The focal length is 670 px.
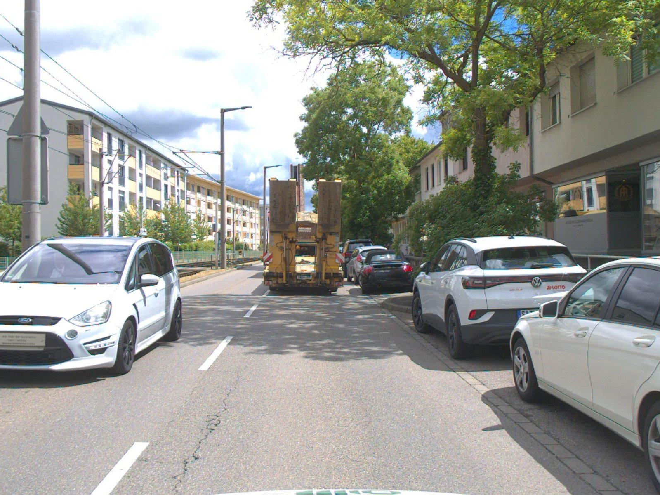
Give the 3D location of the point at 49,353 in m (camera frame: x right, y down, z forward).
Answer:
(-3.01, 1.09, 7.09)

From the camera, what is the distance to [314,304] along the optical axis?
1760 centimetres

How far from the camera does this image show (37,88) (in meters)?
12.4

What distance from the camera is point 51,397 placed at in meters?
6.73

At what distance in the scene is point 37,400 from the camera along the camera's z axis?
6563mm

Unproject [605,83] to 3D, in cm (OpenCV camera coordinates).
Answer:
(699, -397, 1704)

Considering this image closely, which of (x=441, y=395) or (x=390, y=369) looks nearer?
(x=441, y=395)

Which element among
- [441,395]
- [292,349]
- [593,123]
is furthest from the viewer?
[593,123]

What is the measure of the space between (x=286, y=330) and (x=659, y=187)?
10183 mm

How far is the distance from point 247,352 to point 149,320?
1.51 metres

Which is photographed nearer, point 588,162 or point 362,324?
point 362,324

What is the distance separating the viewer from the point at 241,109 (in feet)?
136

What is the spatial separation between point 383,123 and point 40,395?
47.8 metres

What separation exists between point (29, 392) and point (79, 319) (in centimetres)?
89

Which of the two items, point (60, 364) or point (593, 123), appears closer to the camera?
point (60, 364)

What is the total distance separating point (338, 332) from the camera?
11946 millimetres

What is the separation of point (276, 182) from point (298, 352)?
11216 millimetres

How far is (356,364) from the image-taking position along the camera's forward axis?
8.75 meters

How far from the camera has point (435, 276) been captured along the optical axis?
10698 millimetres

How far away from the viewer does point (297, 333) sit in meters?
11.7

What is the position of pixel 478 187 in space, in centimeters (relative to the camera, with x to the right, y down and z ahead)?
(368, -141, 1663)

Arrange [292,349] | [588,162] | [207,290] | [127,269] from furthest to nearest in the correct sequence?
[207,290], [588,162], [292,349], [127,269]

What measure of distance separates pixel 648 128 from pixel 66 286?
12845 millimetres
